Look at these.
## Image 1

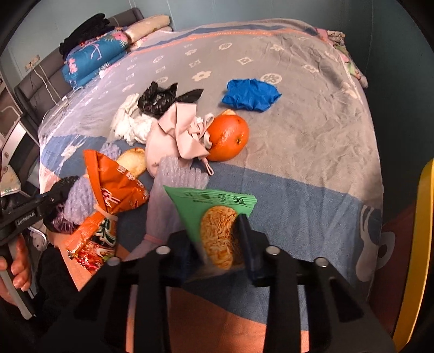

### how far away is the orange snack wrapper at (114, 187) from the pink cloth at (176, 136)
7.7 cm

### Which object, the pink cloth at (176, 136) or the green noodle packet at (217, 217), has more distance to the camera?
the pink cloth

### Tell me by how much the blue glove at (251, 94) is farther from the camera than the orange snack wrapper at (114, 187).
7.6 cm

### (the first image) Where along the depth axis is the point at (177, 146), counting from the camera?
15.0 cm

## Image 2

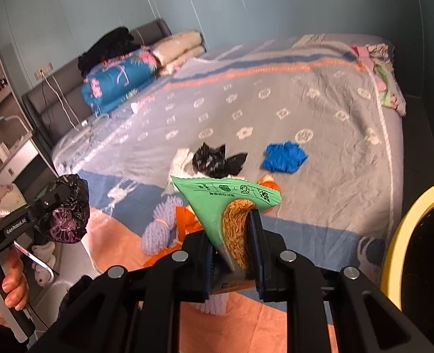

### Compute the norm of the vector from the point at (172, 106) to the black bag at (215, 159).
53.0 cm

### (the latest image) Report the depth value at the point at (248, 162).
44.7 cm

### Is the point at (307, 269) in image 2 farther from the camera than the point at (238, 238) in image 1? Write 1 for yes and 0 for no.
0

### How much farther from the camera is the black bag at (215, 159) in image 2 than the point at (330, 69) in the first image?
20.6 cm

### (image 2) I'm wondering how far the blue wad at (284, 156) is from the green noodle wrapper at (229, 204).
29.0 cm

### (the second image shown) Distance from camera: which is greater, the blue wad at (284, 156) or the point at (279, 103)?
the point at (279, 103)

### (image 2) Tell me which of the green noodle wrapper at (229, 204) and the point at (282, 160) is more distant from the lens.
the point at (282, 160)

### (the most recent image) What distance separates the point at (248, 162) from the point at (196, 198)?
34.8 cm

